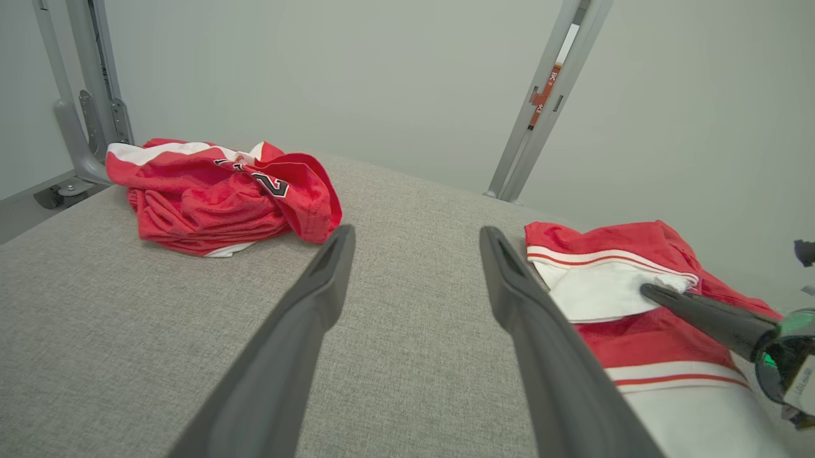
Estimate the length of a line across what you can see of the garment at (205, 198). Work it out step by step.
True size ≈ 18.2 cm
Opposite edges: (128, 196), (339, 202)
Size in the image = sqrt((339 - 128)^2 + (202 - 196)^2) = 211 px
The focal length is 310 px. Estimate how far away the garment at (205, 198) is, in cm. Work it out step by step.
Distance from the camera = focal length * true size / size in the image = 310 * 18.2 / 211 = 26.7 cm
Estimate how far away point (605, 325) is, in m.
0.25
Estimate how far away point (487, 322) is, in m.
0.25
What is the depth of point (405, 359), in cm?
21.0
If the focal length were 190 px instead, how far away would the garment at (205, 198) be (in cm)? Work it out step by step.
Distance from the camera = focal length * true size / size in the image = 190 * 18.2 / 211 = 16.4 cm
